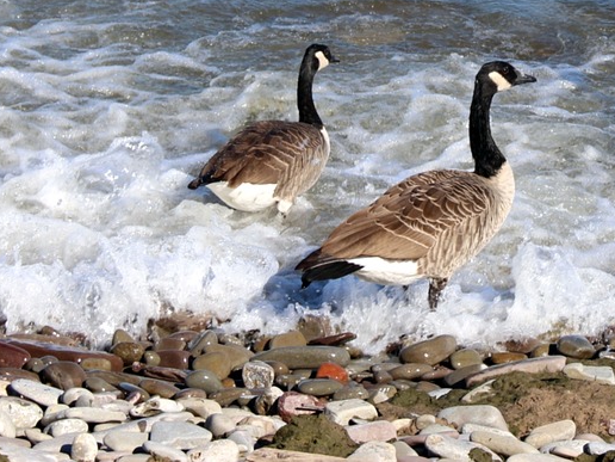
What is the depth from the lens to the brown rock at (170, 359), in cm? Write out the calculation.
Opposite edges: (143, 355), (190, 360)
True span across the line of sight ~ 20.6 cm
Span in the image = sqrt((190 - 143)**2 + (360 - 355)**2) = 47 px
Focal length ~ 3070 px
Depth = focal length * true span / span in the image = 3070 * 20.6 / 47 = 1345.6 cm
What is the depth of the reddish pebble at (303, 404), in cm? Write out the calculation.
Opposite edges: (277, 412), (325, 400)
True span across the line of sight ~ 20.3 cm
Span in the image = sqrt((325 - 277)**2 + (412 - 400)**2) = 49 px
Depth = focal length * true span / span in the image = 3070 * 20.3 / 49 = 1271.9 cm
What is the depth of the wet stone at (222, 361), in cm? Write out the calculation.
Opposite edges: (194, 358), (251, 358)
True span across the line of sight ~ 24.6 cm
Span in the image = 251 - 194 = 57 px
Depth = focal length * true span / span in the image = 3070 * 24.6 / 57 = 1324.9 cm
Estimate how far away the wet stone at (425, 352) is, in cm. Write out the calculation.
Opposite edges: (400, 361), (457, 343)
True span across the line of sight ~ 26.4 cm
Span in the image = sqrt((457 - 400)**2 + (361 - 343)**2) = 60 px
Depth = focal length * true span / span in the image = 3070 * 26.4 / 60 = 1350.8 cm
